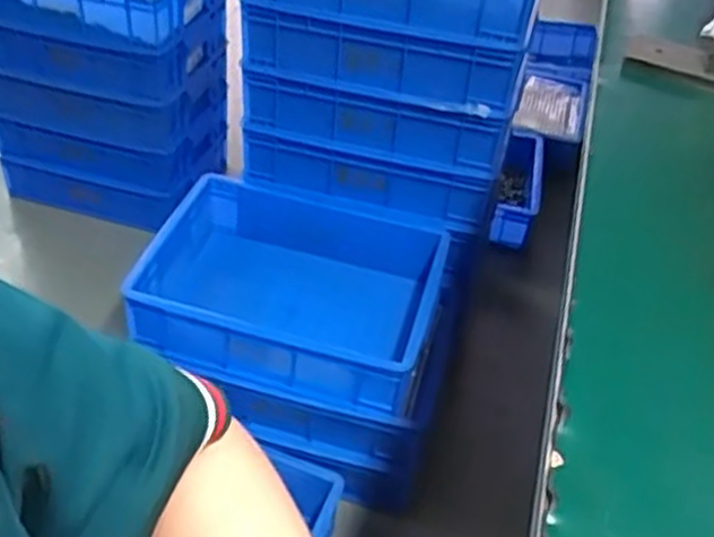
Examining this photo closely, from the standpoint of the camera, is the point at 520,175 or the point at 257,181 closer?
the point at 257,181

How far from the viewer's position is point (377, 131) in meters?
1.224

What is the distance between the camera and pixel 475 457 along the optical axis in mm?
1440

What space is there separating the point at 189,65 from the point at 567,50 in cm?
121.3

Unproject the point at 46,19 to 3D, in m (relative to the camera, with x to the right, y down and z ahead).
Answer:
(-0.543, -0.435, 1.425)

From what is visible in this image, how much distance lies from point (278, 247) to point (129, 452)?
1.074 meters

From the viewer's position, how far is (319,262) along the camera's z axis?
53.36 inches

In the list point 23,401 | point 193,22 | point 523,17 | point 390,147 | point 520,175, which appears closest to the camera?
point 23,401

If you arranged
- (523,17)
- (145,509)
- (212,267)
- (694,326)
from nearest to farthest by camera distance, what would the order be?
(145,509) → (694,326) → (523,17) → (212,267)

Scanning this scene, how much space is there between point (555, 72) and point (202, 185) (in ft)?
3.748

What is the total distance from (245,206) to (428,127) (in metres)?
0.336

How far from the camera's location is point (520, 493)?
1.415 meters

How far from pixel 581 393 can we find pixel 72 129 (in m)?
1.323

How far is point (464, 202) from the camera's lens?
125.3cm

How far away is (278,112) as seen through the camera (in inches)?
48.91

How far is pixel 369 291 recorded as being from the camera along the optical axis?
1.352 m

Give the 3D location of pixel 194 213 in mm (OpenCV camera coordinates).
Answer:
(-247, -84, 1266)

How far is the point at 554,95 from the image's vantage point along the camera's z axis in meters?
2.011

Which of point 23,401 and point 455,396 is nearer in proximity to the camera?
point 23,401

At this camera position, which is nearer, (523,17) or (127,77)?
(523,17)

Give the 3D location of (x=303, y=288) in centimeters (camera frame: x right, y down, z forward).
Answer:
(-8.8, 3.3, 136.8)

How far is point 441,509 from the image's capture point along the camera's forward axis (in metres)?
1.487

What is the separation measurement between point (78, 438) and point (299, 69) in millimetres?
974
